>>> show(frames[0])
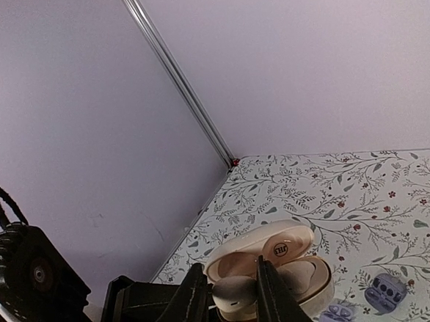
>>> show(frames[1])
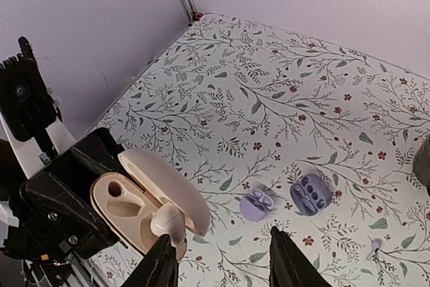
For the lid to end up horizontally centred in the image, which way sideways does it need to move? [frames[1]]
Right
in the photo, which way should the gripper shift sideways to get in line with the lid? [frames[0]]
Right
